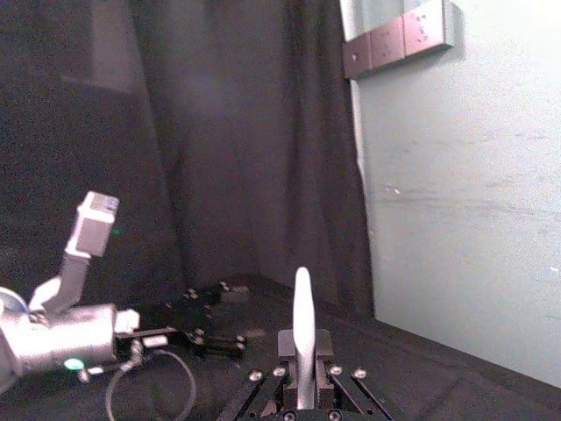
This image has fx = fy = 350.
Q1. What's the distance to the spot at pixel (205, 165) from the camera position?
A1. 831 mm.

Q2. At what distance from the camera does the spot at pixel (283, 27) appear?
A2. 850 mm.

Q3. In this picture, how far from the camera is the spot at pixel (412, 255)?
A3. 852 mm.

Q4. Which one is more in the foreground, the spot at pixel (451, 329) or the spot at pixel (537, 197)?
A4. The spot at pixel (537, 197).

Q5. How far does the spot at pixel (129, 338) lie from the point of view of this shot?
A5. 350 mm.

